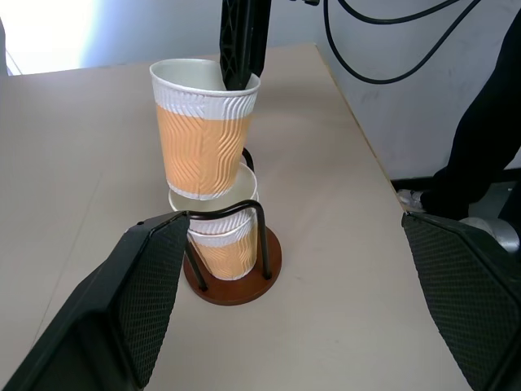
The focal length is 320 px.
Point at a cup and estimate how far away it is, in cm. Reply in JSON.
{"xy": [203, 118], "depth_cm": 19.6}
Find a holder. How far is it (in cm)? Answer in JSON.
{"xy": [216, 291], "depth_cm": 30.2}
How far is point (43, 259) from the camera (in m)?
0.37
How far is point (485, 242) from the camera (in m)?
0.07
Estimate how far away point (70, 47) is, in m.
0.81
